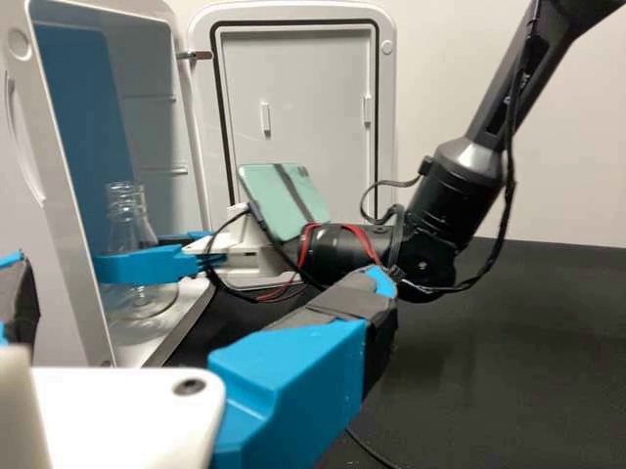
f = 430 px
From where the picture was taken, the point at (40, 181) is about thirty centimetres away.
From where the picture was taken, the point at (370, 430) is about thirty-eight centimetres away.
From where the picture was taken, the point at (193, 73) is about fifty-two centimetres away.
